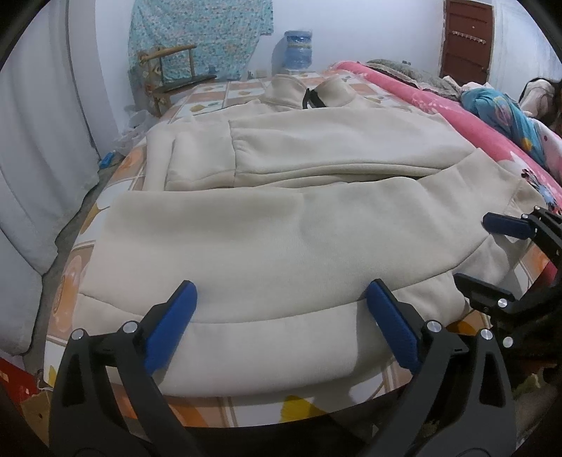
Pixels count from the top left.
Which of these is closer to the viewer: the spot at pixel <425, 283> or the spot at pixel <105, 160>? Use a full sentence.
Weighing the spot at pixel <425, 283> against the spot at pixel <105, 160> for camera distance, the nearer is the spot at pixel <425, 283>.
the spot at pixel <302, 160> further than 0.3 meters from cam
no
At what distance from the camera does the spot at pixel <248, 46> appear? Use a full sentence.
From the lens, the spot at pixel <248, 46> is about 1.451 meters away.
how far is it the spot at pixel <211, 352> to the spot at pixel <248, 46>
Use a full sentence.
The estimated distance from the spot at pixel <248, 46> to the spot at pixel <211, 352> is 2.179 meters.
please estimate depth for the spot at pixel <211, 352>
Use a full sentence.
The z-distance from the camera to the spot at pixel <211, 352> is 0.086 meters.
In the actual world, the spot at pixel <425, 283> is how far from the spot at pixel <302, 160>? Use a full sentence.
A straight line from the spot at pixel <425, 283> to the spot at pixel <302, 160> would be 0.139 meters long.
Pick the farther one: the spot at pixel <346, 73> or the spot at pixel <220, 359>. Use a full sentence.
Looking at the spot at pixel <346, 73> and the spot at pixel <220, 359>, the one further back is the spot at pixel <346, 73>.
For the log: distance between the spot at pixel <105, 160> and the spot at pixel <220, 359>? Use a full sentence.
Taking depth into account, the spot at pixel <105, 160> and the spot at pixel <220, 359> are 1.856 meters apart.
